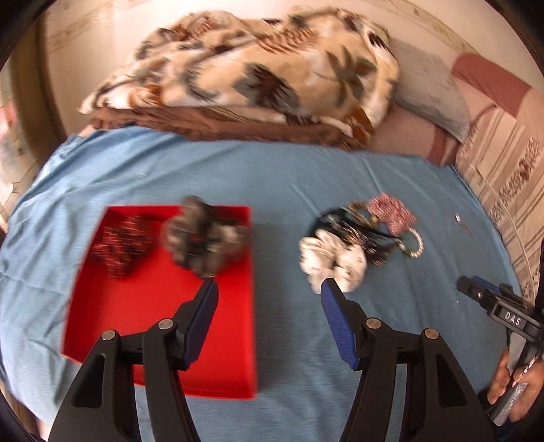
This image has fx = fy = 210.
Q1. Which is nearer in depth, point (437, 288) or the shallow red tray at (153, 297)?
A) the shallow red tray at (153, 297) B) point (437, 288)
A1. A

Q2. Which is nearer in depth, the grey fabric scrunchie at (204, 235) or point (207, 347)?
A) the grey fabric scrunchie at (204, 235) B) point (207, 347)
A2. B

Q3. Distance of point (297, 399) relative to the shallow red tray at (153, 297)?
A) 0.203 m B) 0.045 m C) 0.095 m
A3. A

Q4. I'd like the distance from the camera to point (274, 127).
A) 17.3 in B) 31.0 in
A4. A

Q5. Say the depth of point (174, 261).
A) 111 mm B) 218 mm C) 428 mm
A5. B

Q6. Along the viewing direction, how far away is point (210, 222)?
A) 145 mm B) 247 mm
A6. B

